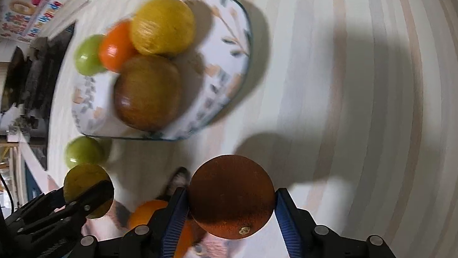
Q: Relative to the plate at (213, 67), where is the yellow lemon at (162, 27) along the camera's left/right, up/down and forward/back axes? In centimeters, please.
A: Left: 4 centimetres / up: 2 centimetres / back: 4 centimetres
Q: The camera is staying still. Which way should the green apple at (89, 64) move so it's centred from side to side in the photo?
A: Right
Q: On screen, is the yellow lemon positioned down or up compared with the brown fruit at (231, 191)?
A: Up
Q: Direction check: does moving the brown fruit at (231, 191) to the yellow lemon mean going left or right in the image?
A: Left
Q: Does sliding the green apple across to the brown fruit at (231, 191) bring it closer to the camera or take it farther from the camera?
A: Closer
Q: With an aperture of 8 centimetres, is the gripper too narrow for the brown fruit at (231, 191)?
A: No
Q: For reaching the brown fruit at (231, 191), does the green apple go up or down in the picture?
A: Down
